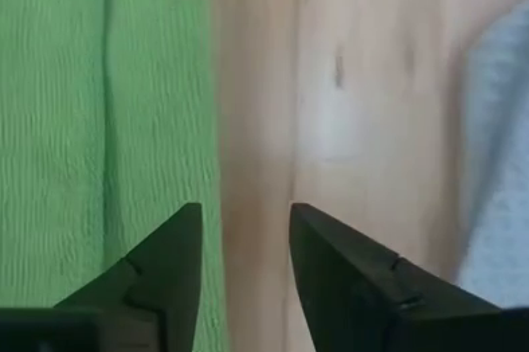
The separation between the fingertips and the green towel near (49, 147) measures 78 mm.
